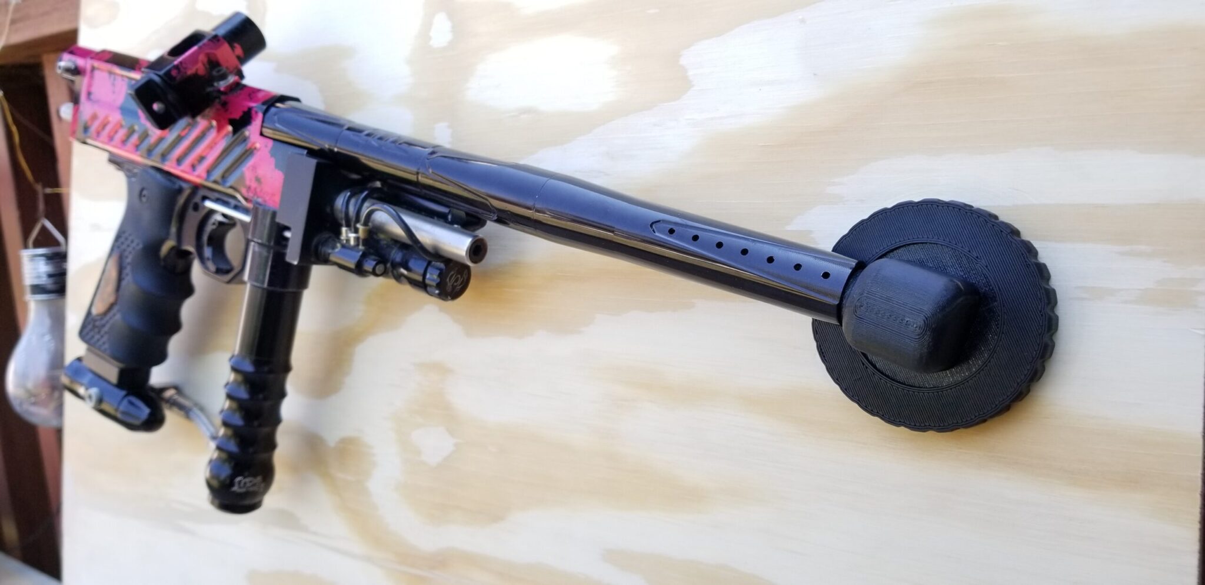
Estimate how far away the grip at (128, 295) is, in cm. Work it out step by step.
Edge pixels: (165, 172), (109, 418)
Physical span ≈ 15.5 cm
Span in pixels = √((165 - 109)² + (418 - 172)²) = 252 px
Focal length ≈ 800 px
Depth = focal length × physical span / span in pixels = 800 × 15.5 / 252 = 49.2 cm
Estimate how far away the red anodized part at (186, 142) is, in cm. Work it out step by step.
Edge pixels: (72, 117), (282, 171)
Physical span ≈ 12.6 cm
Span in pixels = √((282 - 72)² + (171 - 117)²) = 217 px
Depth = focal length × physical span / span in pixels = 800 × 12.6 / 217 = 46.5 cm
